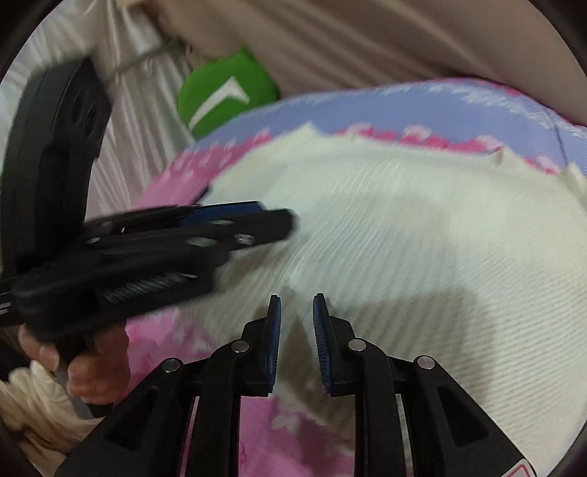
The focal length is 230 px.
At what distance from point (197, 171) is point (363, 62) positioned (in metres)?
0.453

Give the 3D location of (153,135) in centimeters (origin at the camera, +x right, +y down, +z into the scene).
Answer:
(-47.1, -37.3, 59.1)

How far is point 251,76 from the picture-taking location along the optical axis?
52.1 cm

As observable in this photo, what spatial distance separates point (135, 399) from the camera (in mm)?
46

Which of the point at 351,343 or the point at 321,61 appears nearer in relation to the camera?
the point at 351,343

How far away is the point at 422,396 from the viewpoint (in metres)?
0.052

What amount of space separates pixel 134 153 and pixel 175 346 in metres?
0.676

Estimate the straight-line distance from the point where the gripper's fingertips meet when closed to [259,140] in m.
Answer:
0.338

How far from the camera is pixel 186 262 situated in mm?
95

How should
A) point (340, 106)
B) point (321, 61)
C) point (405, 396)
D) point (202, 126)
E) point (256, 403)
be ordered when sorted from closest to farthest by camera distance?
point (405, 396) < point (256, 403) < point (340, 106) < point (321, 61) < point (202, 126)

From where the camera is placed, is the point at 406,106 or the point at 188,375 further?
the point at 406,106

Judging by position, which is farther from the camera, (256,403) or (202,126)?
(202,126)

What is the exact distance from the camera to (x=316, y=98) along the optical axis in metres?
0.374

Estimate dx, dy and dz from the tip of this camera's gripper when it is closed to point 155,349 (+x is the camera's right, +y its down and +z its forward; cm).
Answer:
(-15.1, 7.5, 6.6)

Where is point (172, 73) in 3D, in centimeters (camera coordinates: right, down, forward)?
(-43.3, -61.4, 54.6)

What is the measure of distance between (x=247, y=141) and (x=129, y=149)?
476mm

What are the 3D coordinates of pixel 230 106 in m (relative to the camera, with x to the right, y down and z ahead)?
(-0.190, -0.419, 0.572)

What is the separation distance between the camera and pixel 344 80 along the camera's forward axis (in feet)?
1.457

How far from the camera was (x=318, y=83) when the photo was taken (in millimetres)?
480

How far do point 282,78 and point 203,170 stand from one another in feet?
1.183

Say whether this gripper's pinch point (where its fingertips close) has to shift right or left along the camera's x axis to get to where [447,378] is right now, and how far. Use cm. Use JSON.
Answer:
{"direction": "right", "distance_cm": 5.1}

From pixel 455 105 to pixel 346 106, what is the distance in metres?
0.178

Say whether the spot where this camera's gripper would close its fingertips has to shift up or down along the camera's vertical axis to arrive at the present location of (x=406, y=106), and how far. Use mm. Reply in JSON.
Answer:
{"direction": "up", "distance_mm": 239}

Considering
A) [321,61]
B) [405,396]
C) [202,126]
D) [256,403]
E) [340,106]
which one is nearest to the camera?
[405,396]

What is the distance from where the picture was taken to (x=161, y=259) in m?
0.087

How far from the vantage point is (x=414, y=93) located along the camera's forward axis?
0.835ft

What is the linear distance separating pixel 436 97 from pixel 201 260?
0.366 metres
